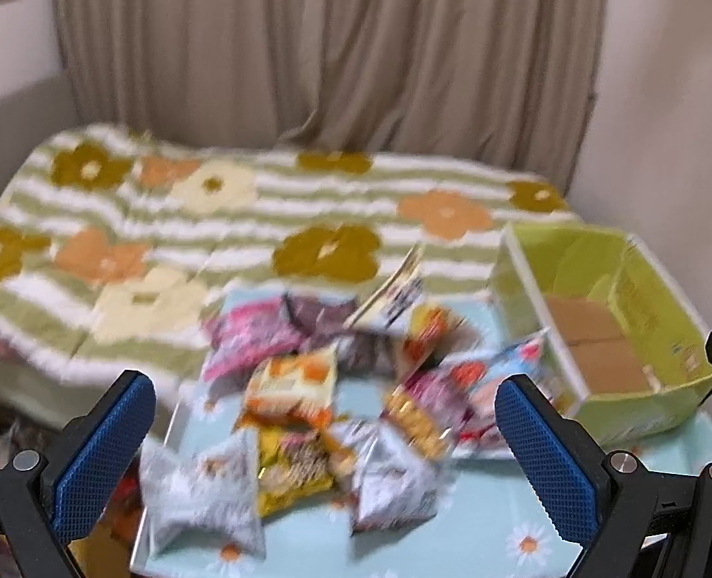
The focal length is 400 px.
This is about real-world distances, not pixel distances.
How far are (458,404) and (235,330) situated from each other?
10.56 inches

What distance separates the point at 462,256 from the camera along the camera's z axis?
3.438 ft

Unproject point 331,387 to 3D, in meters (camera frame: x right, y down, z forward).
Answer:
(-0.024, 0.100, 0.399)

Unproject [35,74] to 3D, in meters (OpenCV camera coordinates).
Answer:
(-1.182, -0.783, 0.980)

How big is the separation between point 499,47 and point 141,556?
1.703 metres

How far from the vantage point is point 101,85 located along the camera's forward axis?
121.7cm

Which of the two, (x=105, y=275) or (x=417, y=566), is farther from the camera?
(x=105, y=275)

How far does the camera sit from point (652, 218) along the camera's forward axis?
1070mm

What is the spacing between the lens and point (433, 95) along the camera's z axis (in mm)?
1363

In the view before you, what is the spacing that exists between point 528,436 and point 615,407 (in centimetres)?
33.5

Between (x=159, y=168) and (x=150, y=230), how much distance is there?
15.22 inches

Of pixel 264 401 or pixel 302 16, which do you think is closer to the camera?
pixel 264 401

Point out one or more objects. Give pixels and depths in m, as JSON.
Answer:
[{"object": "light-blue daisy tablecloth", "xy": [458, 554], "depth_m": 0.323}, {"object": "green-striped flowered blanket", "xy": [223, 227], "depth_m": 1.057}, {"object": "green box", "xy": [609, 325], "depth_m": 0.581}]

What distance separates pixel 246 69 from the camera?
1262mm

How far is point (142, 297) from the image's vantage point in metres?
0.792

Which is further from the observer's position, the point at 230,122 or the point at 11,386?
the point at 230,122

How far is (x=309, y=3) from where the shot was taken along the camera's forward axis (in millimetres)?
1044

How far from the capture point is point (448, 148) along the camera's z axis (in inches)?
58.70
